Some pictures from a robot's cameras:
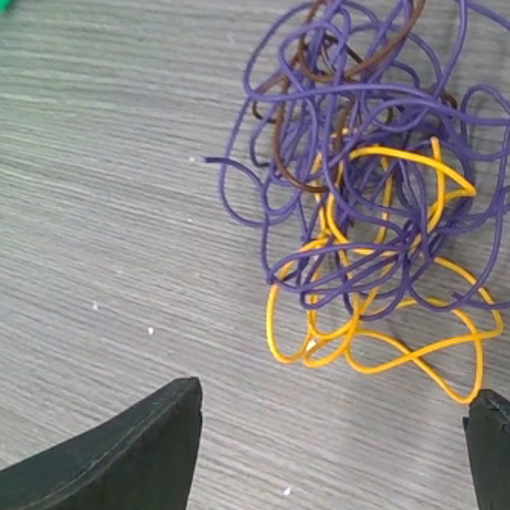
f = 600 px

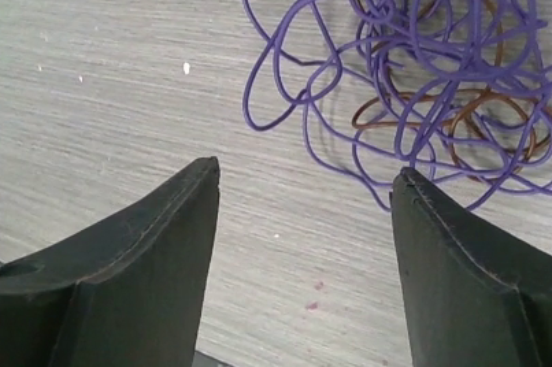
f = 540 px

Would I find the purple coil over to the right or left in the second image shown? Right.
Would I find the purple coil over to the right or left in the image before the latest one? Right.
